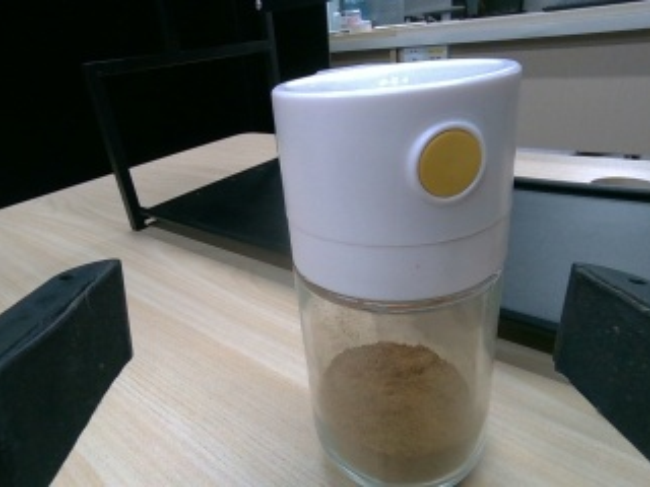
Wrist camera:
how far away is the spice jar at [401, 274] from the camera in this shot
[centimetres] About 10.6 centimetres from the camera.
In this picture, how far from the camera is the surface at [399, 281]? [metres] Its depth is about 0.107 metres.
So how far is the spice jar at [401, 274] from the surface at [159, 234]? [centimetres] I get 31.7 centimetres.
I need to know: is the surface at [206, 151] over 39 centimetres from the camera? yes
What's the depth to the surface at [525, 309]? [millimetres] Maybe 225 millimetres.
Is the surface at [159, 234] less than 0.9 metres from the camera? yes
